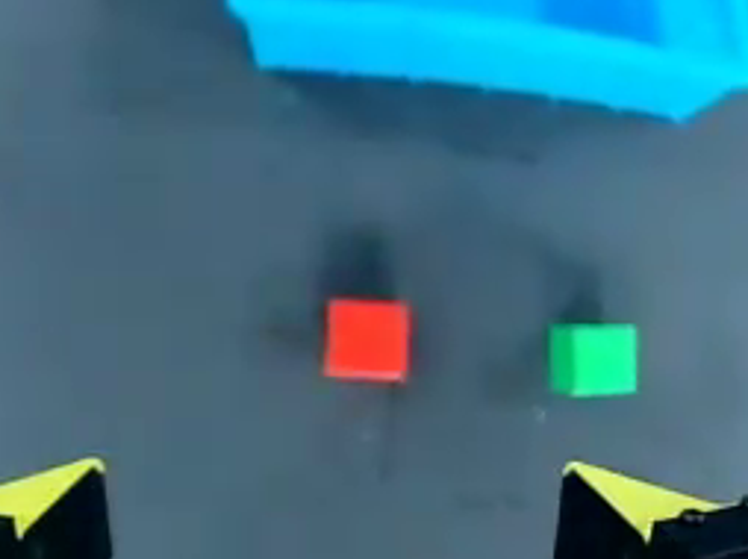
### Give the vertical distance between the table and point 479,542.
0.000 m

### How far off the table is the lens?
0.272 m

